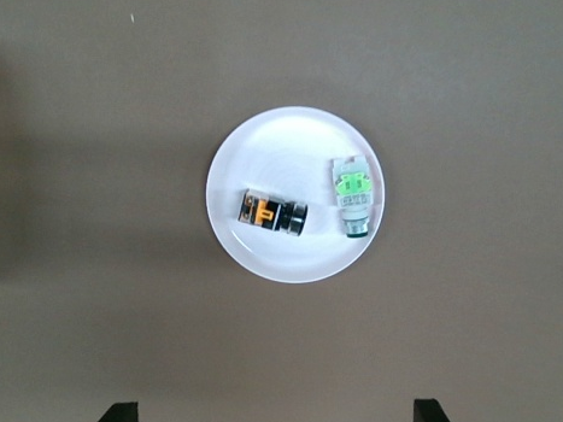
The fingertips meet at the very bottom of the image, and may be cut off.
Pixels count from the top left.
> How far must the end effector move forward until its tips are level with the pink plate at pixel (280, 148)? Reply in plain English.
Roughly 32.9 centimetres.
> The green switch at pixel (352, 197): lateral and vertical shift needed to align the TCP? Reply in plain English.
Move 6.0 centimetres right and 6.6 centimetres up to align with the green switch at pixel (352, 197).
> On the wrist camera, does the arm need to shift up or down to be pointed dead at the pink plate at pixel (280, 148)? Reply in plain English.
Up, in the image.
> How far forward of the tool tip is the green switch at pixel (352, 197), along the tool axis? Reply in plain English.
Estimated 31.5 centimetres.
